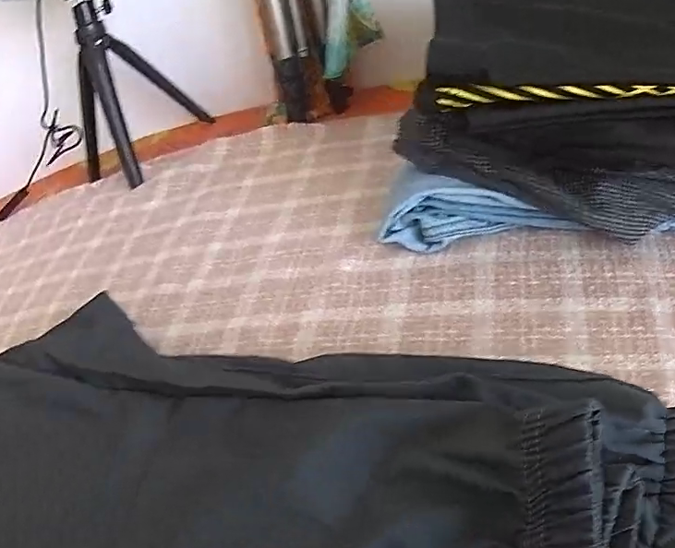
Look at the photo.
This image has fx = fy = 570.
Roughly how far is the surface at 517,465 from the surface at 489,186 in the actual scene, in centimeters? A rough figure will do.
18 cm.
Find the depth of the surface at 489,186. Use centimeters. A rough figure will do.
32 cm.
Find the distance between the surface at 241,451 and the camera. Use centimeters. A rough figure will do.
25 cm.
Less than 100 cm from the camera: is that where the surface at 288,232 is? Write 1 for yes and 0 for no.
1
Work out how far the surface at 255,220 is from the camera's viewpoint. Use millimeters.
422 mm.
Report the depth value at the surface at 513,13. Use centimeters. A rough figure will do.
32 cm.
